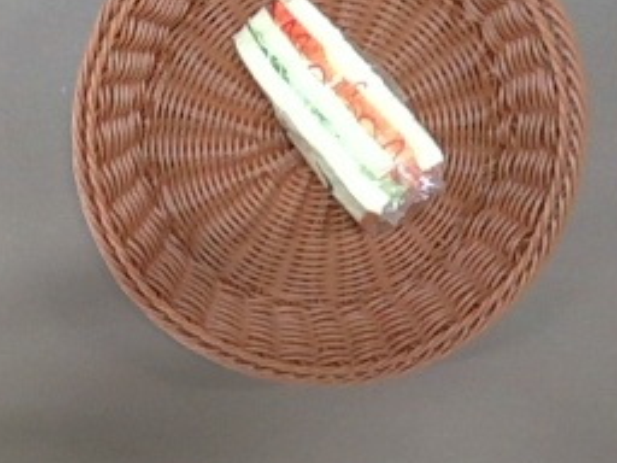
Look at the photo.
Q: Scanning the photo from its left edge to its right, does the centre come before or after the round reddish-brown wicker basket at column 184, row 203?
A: after
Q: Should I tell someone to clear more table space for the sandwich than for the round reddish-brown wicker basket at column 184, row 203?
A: no
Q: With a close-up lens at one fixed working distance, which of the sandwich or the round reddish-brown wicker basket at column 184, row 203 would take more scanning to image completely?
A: the round reddish-brown wicker basket
